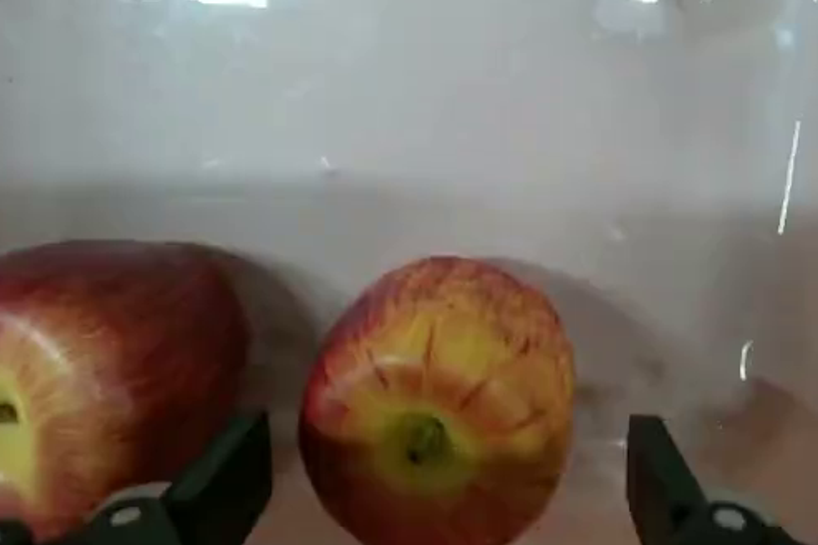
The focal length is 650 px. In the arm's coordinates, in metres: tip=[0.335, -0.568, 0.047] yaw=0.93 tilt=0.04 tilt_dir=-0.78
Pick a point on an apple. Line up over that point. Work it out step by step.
Apple: pixel (437, 411)
Where the gripper would land: (452, 426)
Gap right in the image: about -0.001 m
Gap up in the image: about 0.012 m
Image right, in the arm's axes = (cos(yaw), sin(yaw)) = (cos(0.93), sin(0.93)) = (0.598, 0.802)
Image up, in the arm's axes = (-sin(yaw), cos(yaw)) = (-0.802, 0.598)
Move = gap right * image right + gap up * image up = -0.001 * (0.598, 0.802) + 0.012 * (-0.802, 0.598) = (-0.010, 0.006) m
New position = tip + move = (0.335, -0.568) + (-0.010, 0.006) = (0.325, -0.562) m
Distance to move = sqrt((-0.010)^2 + 0.006^2) = 0.012 m
Lined up to begin with (within 0.02 m)? 0.012 < 0.02, so yes
